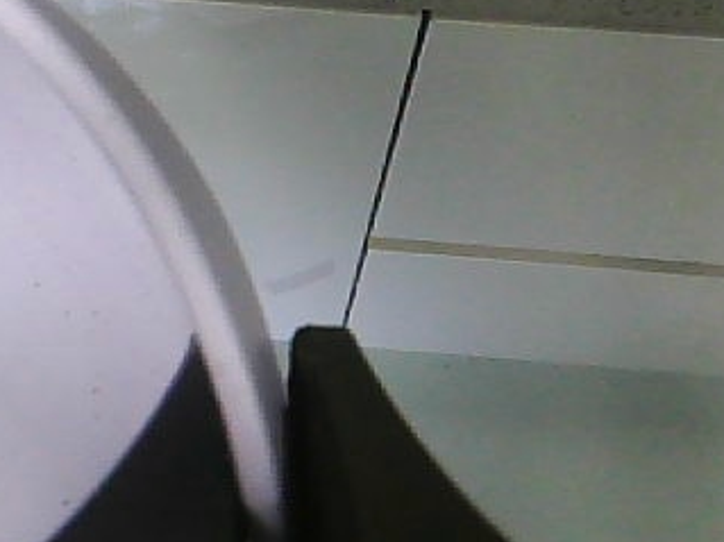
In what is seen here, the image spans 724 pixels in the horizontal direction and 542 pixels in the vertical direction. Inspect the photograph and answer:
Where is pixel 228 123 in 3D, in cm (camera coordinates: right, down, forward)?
(-7.0, -7.7, 58.2)

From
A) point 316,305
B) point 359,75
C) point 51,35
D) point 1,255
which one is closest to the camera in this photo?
point 51,35

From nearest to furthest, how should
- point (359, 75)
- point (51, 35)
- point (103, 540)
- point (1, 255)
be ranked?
point (103, 540), point (51, 35), point (1, 255), point (359, 75)

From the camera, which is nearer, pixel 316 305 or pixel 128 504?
pixel 128 504

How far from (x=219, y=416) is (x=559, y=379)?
111.5 cm

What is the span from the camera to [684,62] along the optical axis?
0.49 metres

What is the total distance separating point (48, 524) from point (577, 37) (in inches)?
14.65

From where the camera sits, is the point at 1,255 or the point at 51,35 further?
the point at 1,255

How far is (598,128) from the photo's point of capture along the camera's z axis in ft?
1.85

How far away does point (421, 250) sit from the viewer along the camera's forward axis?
79.3 centimetres

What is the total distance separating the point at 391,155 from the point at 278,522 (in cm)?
52.2

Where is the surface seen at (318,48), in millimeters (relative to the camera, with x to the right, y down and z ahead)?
(-19, -100, 497)

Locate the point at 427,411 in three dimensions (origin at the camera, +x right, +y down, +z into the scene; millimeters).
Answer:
(65, 139, 1163)

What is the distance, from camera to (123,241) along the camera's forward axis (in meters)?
0.14

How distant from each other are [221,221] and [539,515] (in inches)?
42.28

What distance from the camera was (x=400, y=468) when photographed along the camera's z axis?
0.298 feet

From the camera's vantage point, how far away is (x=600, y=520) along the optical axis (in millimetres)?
1153

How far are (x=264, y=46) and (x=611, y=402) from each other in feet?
2.57

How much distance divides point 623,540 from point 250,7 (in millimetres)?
829

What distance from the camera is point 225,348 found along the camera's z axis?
108 millimetres

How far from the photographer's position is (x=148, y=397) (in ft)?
0.48

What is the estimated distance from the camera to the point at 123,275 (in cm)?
14.3

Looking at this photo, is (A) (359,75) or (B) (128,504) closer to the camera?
(B) (128,504)
